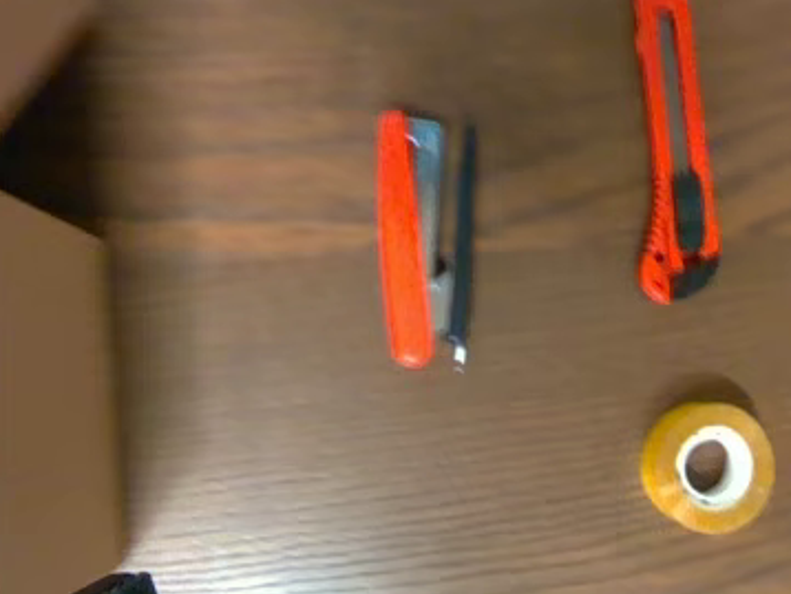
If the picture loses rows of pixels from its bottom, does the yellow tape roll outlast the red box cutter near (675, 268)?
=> no
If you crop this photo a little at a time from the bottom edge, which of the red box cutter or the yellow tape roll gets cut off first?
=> the yellow tape roll
